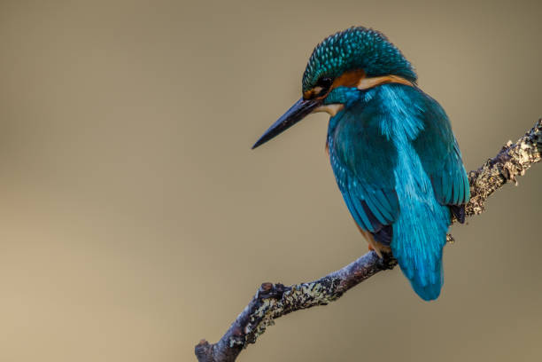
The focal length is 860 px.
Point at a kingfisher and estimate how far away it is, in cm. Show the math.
Position in the image: (385, 149)
Opposite edges: (335, 35), (441, 287)
Apparent size = √((441 − 335)² + (287 − 35)²) = 273 px
True size ≈ 11.5 cm
Distance = focal length × true size / apparent size = 860 × 11.5 / 273 = 36.2 cm
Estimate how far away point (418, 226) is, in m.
0.338
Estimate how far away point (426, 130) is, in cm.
36.1
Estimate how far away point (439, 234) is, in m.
0.338
